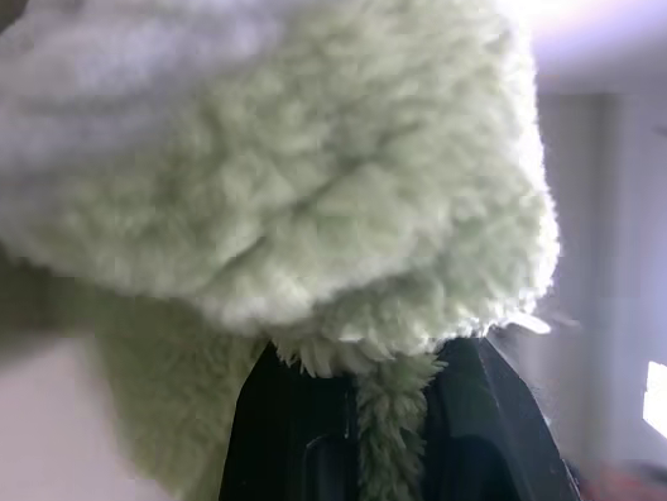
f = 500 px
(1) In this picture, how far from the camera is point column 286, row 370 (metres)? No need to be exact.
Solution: 0.06
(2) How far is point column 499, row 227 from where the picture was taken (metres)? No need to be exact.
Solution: 0.06
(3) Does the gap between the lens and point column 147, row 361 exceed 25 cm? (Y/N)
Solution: N
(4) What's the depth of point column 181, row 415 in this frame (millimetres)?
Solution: 100
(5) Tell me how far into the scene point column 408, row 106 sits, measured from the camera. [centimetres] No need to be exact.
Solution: 6
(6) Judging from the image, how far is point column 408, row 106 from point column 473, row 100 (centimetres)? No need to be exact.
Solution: 1
